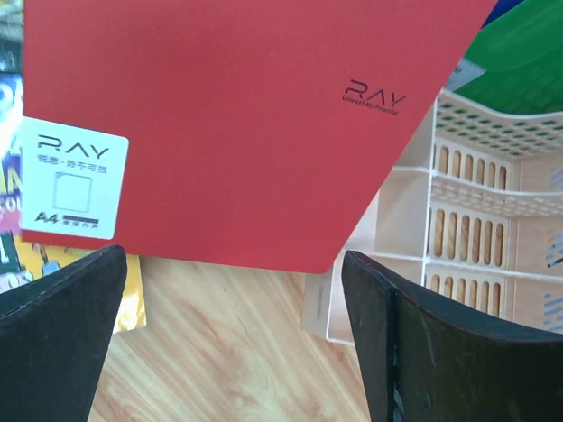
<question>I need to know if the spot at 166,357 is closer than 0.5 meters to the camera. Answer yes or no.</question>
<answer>yes</answer>
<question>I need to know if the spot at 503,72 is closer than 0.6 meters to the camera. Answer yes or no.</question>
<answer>yes</answer>
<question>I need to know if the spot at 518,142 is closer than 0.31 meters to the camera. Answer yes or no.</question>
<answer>no</answer>
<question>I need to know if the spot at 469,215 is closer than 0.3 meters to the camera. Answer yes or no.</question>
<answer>no</answer>
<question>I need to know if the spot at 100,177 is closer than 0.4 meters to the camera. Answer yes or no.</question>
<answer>yes</answer>
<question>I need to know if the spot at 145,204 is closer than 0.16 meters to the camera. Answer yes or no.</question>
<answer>no</answer>
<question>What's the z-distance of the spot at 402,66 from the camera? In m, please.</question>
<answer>about 0.217 meters</answer>
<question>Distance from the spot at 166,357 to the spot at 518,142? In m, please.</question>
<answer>about 0.468 meters</answer>
